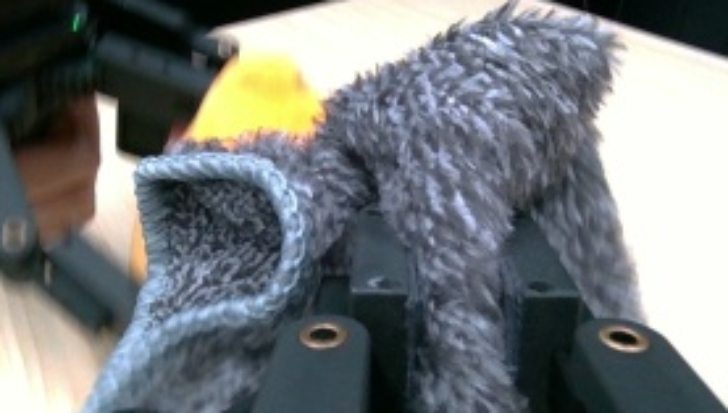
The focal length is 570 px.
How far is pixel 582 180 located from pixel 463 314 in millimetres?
35

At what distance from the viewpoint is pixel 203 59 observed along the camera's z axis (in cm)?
20.0

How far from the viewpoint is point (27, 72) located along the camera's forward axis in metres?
0.177

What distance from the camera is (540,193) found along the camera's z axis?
93mm

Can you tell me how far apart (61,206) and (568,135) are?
18.8 centimetres

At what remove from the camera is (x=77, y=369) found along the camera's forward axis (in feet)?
0.798

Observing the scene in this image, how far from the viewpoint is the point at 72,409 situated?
228 millimetres

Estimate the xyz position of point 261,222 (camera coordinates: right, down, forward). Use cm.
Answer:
(-1.6, 0.2, 9.1)

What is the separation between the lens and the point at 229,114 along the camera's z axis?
169 mm

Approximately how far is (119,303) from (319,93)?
1.079 ft

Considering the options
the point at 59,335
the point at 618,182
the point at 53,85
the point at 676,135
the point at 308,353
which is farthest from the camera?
the point at 676,135

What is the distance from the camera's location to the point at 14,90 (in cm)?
17.4

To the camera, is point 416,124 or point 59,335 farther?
point 59,335

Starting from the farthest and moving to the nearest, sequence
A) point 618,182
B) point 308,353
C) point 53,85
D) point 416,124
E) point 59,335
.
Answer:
point 618,182
point 59,335
point 53,85
point 416,124
point 308,353

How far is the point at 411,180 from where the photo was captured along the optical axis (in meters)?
0.084

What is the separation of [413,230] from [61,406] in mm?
209

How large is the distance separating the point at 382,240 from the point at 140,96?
0.451 feet

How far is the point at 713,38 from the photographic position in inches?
58.51

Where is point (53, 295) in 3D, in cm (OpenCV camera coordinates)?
(-7.9, 2.3, 14.7)

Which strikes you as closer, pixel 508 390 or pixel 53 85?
pixel 508 390

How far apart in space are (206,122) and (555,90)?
0.112 m

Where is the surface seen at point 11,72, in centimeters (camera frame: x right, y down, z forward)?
(-10.5, -4.0, 17.3)

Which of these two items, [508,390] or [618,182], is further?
[618,182]
